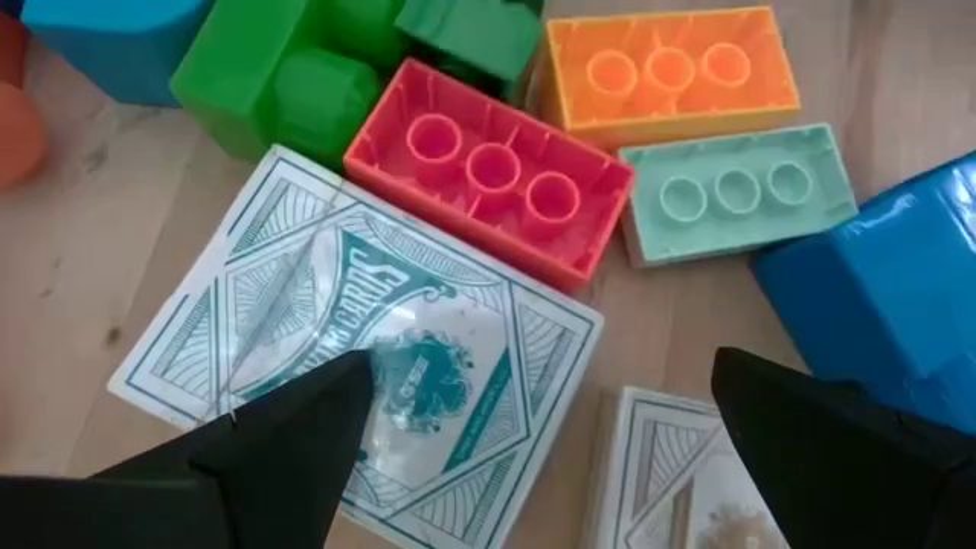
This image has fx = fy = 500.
Do I correct left or right to get aligned with the red block located at (488, 170)? Left.
Depth of the red block located at (488, 170) from the viewer? 11 cm.
Which way, up or down in the wrist camera picture, should the jaws move so they point straight at the red block located at (488, 170)? Up.
